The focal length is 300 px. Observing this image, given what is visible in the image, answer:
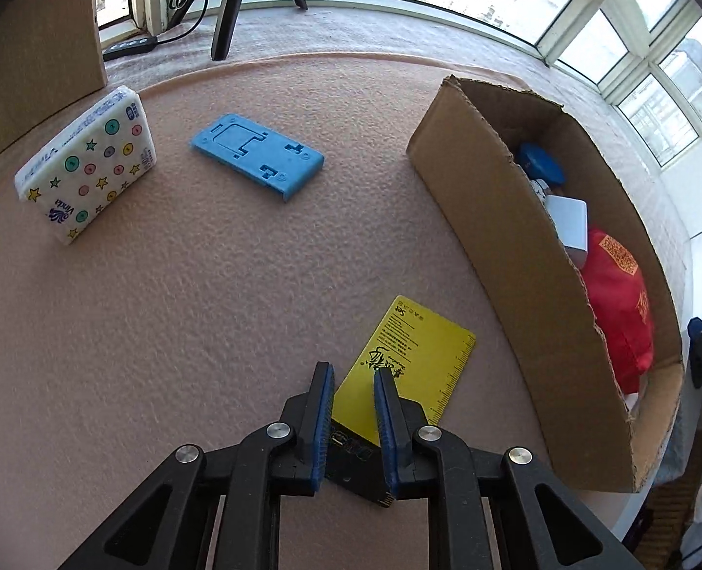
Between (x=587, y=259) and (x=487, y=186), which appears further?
(x=587, y=259)

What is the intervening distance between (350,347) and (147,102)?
0.747 feet

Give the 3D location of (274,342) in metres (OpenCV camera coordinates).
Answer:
(-0.033, 0.024, 0.125)

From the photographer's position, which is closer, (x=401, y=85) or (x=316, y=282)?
(x=316, y=282)

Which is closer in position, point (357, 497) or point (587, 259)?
point (357, 497)

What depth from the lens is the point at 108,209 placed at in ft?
0.40

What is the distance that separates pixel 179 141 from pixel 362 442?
0.20 m

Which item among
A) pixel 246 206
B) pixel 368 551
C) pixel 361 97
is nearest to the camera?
pixel 368 551

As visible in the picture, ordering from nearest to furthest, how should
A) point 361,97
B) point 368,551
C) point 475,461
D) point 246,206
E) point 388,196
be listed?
point 475,461 < point 368,551 < point 246,206 < point 388,196 < point 361,97

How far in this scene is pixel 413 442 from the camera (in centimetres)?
7.6

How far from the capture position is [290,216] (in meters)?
0.15

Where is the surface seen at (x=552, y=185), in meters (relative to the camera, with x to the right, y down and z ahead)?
(0.170, -0.086, 0.202)

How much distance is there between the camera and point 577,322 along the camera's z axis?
0.10m

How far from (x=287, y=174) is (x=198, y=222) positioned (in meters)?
0.05

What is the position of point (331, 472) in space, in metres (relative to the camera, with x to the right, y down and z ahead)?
(-0.008, 0.079, 0.109)

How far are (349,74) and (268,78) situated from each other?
0.230ft

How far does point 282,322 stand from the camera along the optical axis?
129mm

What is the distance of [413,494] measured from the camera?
6.4 cm

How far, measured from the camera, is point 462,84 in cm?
13.6

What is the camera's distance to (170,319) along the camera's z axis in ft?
0.38

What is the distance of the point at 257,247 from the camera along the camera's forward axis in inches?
5.43

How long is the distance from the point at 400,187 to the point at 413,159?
0.03 meters

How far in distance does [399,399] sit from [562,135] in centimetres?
27.1
